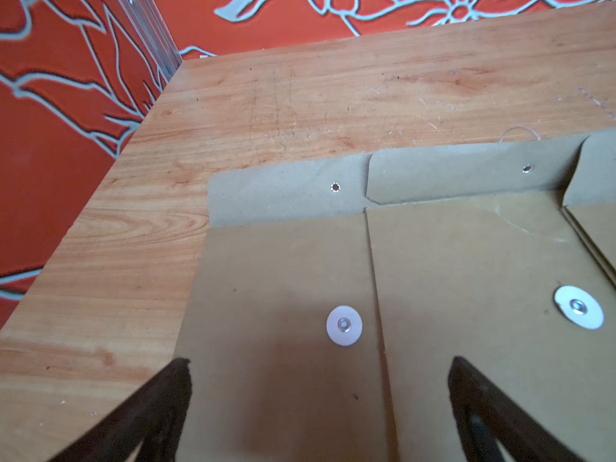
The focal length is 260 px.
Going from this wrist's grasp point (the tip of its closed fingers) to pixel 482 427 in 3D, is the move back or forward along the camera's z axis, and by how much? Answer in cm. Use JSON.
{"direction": "back", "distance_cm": 1.9}

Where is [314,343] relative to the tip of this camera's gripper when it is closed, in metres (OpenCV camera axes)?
(0.001, 0.021, 0.074)

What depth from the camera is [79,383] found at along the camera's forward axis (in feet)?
0.619

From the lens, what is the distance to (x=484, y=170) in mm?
194

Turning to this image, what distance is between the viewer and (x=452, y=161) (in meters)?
0.192

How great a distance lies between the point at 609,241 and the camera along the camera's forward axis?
0.170 metres

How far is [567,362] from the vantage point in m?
0.141

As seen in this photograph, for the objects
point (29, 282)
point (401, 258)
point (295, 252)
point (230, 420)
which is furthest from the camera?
point (29, 282)

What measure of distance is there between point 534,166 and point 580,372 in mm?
131

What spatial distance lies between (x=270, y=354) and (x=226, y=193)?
0.130 m

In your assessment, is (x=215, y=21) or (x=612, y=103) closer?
(x=612, y=103)

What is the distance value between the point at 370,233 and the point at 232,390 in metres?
0.140

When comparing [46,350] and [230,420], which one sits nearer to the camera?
[230,420]

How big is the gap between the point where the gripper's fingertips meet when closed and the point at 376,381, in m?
0.076

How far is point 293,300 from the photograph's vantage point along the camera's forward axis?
18.9 cm

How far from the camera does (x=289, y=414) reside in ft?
0.503

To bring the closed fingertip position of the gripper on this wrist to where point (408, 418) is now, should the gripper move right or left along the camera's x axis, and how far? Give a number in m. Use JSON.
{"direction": "right", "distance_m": 0.051}

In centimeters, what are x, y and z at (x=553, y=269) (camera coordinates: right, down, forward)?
(16.6, 2.4, 16.9)

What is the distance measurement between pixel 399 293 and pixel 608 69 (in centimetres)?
34.6

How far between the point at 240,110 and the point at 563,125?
0.356m

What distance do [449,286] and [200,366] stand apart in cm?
17.5

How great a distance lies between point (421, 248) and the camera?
192 millimetres

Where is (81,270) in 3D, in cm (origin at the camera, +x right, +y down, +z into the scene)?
(-20.5, 3.3, 24.4)

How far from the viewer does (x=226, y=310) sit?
0.194 m

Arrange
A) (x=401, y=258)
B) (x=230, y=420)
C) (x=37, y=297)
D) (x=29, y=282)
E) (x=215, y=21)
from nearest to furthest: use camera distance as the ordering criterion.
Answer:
1. (x=230, y=420)
2. (x=401, y=258)
3. (x=37, y=297)
4. (x=29, y=282)
5. (x=215, y=21)

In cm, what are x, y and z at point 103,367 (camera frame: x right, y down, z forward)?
(-14.4, 9.0, 19.1)

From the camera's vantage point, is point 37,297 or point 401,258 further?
point 37,297
